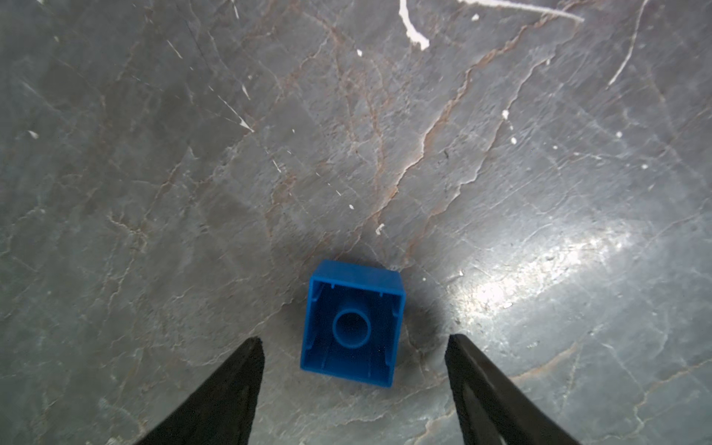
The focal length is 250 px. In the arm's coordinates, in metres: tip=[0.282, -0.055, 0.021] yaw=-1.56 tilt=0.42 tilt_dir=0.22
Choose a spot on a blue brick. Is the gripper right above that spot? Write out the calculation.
Blue brick: pixel (352, 324)
Going straight down, the gripper lands at: (355, 353)
Error right in the image ≈ -0.001 m
Error up in the image ≈ 0.012 m
Image right, in the arm's axes = (cos(yaw), sin(yaw)) = (cos(-1.56), sin(-1.56)) = (0.011, -1.000)
Image up, in the arm's axes = (-sin(yaw), cos(yaw)) = (1.000, 0.011)
Move = error right · image right + error up · image up = -0.001 · (0.011, -1.000) + 0.012 · (1.000, 0.011) = (0.012, 0.001) m
Goal = tip + move = (0.282, -0.055) + (0.012, 0.001) = (0.294, -0.054) m
Length of the move = √(0.012² + 0.001²) = 0.012 m
Lined up (within 0.02 m)? 0.012 < 0.02, so yes
